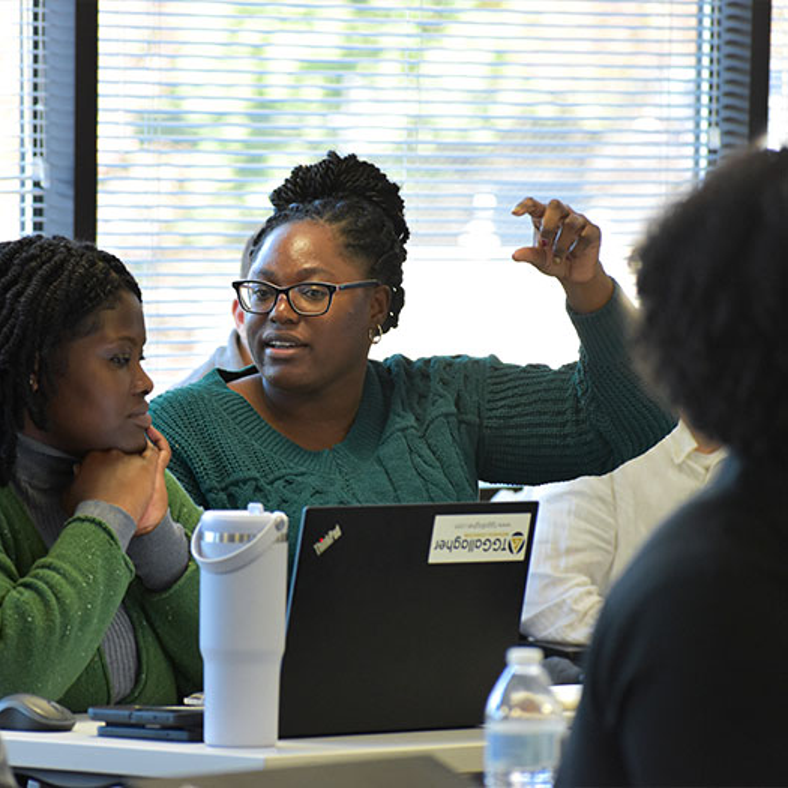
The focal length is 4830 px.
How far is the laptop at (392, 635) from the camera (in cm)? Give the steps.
Edge pixels: (286, 622), (520, 622)
Actual size ≈ 24.2 cm
Size in pixels = 520 - 286 = 234 px
Depth = focal length · actual size / size in pixels = 4830 · 24.2 / 234 = 499.5 cm
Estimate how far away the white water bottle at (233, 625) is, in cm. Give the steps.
Edge pixels: (238, 510), (238, 748)
Actual size ≈ 24.3 cm
Size in pixels = 748 - 510 = 238 px
Depth = focal length · actual size / size in pixels = 4830 · 24.3 / 238 = 493.1 cm
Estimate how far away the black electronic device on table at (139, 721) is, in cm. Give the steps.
Edge pixels: (89, 717), (203, 717)
Actual size ≈ 11.8 cm
Size in pixels = 203 - 89 = 114 px
Depth = focal length · actual size / size in pixels = 4830 · 11.8 / 114 = 499.9 cm
